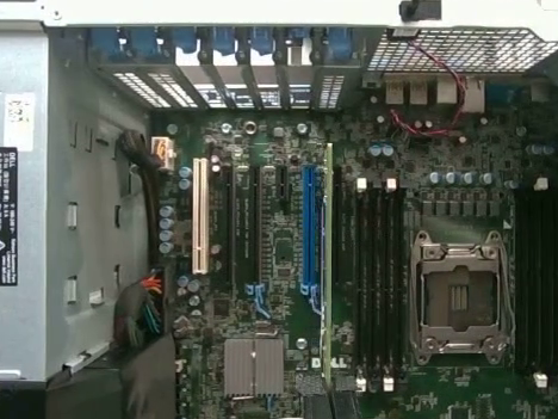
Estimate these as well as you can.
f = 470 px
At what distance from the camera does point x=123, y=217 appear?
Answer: 31.8 centimetres from the camera.
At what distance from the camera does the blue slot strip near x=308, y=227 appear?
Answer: 35.3 centimetres from the camera.
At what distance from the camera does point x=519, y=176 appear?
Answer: 35.4 centimetres from the camera.
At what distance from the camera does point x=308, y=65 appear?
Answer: 25.9 centimetres from the camera.
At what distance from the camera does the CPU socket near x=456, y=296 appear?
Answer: 35.2 centimetres from the camera.
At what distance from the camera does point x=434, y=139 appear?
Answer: 35.8 centimetres from the camera.
